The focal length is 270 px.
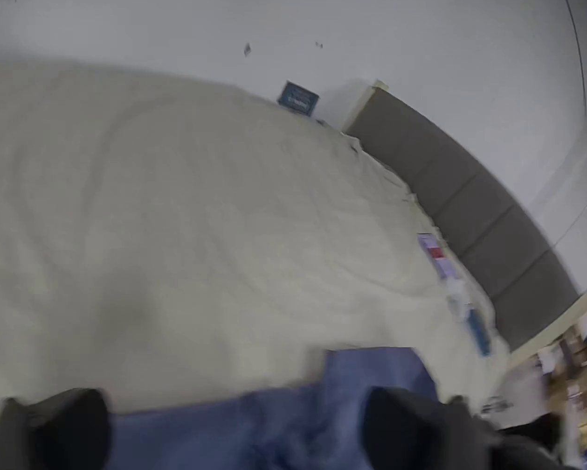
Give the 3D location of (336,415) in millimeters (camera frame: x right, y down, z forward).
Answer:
(47, 160, 203)

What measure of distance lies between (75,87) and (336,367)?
0.76 m

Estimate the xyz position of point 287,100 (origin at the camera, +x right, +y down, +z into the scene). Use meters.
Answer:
(-0.004, -0.614, 1.121)

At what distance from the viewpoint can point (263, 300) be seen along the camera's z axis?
0.30 meters

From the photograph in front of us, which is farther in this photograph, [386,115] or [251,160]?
[386,115]

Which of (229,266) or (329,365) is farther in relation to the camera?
(229,266)

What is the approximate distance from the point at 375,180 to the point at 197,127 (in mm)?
582

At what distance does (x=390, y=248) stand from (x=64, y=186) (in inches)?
24.01

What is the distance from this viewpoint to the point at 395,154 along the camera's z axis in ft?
3.25

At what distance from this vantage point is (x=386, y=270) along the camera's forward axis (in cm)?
50.6

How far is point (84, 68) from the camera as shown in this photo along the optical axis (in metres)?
0.54

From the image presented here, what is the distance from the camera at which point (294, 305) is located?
321 millimetres

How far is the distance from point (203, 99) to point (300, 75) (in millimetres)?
572

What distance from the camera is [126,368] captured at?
16.9 cm

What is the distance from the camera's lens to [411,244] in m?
0.66

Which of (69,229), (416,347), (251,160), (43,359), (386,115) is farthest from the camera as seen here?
(386,115)

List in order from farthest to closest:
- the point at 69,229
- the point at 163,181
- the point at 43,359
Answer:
the point at 163,181, the point at 69,229, the point at 43,359

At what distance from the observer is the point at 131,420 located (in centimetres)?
13.6

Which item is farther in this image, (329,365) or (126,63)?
(126,63)

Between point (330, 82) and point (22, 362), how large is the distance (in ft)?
4.46

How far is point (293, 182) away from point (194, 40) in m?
0.76

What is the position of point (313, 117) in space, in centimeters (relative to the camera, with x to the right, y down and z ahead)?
(11.4, -57.4, 123.3)

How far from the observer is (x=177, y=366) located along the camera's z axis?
0.20 metres
